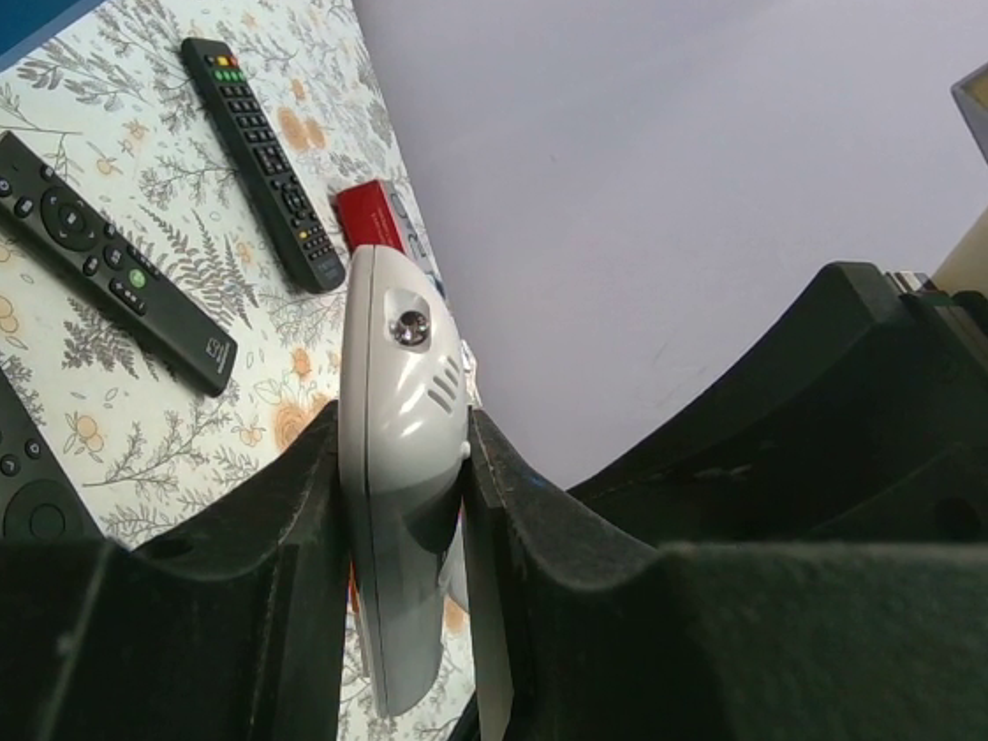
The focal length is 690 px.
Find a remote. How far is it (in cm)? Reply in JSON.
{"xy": [307, 252], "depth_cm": 46.3}
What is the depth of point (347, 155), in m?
0.644
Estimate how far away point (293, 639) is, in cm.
7.1
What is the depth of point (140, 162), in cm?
37.6
